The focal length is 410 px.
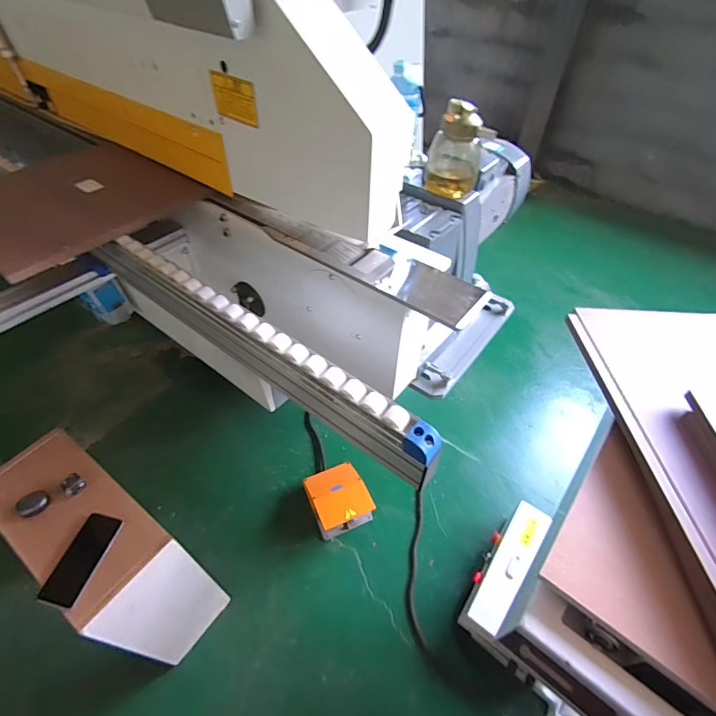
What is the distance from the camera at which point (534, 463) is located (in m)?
1.503

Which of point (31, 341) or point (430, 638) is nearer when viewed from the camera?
point (430, 638)

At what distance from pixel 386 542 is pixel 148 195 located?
3.968 feet

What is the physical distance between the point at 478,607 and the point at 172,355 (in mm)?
1525

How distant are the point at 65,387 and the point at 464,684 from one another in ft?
5.921

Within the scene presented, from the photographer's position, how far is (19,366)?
1659 millimetres

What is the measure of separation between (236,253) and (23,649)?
125.7cm

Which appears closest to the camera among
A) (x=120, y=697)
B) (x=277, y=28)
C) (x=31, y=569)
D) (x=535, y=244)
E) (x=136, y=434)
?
(x=277, y=28)

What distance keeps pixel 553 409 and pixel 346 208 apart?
4.186 feet

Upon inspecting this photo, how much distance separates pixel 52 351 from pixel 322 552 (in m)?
1.421

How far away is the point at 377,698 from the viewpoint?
3.522ft

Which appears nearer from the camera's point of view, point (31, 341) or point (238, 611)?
point (238, 611)

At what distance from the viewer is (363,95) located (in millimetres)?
625

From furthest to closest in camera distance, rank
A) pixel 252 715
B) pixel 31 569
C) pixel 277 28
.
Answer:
pixel 252 715, pixel 31 569, pixel 277 28

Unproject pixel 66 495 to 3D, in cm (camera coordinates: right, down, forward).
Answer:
(-61.0, 28.8, 86.3)

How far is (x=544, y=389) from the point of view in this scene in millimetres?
1690

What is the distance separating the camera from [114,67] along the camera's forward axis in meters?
1.323

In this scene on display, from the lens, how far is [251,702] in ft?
3.492

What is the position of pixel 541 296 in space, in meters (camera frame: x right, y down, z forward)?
(0.906, -0.304, 2.040)

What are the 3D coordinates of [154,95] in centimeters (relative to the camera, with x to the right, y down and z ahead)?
(-68.2, -88.1, 138.5)

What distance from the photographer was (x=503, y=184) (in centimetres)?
114.9

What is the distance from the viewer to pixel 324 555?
130.8 cm

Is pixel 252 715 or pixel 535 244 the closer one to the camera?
pixel 252 715
